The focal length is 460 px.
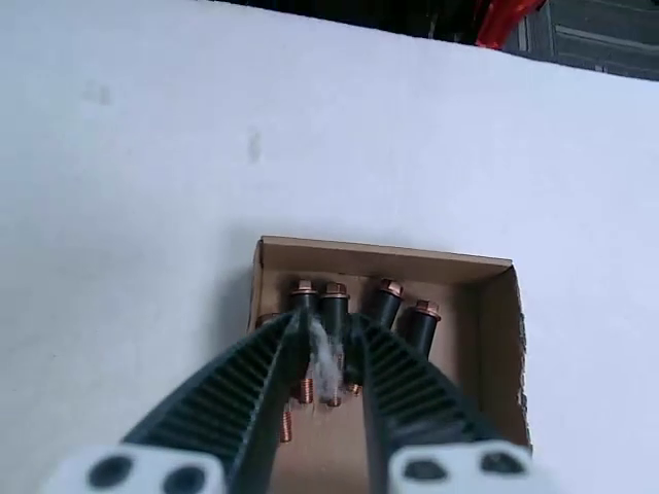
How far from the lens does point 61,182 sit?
299mm

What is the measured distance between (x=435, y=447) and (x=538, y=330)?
26.1cm

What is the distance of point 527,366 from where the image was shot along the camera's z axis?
30.6cm

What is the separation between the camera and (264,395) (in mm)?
99

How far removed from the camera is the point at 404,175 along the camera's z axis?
0.331m

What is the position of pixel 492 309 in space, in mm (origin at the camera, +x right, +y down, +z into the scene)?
(93, 38, 284)

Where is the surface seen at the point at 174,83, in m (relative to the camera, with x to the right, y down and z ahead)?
(-0.116, -0.115, 0.327)

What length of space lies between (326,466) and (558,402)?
0.505 feet

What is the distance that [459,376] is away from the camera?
296 mm

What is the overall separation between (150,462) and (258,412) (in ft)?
0.078

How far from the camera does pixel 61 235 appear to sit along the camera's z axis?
0.950 feet

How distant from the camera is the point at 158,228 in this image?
0.298 metres

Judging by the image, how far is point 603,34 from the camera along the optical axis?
4.105 ft

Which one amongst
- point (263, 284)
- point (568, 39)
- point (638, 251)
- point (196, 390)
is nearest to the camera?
point (196, 390)

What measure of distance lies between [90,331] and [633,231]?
1.233 ft

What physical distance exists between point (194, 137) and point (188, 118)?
0.048 ft

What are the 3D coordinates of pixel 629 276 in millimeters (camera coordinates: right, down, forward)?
(207, 21, 333)

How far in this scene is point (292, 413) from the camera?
0.914ft

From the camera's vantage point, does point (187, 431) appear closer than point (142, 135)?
Yes

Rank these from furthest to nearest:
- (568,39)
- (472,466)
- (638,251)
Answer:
1. (568,39)
2. (638,251)
3. (472,466)

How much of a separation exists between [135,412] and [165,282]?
0.077 m

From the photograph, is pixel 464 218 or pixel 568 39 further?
pixel 568 39
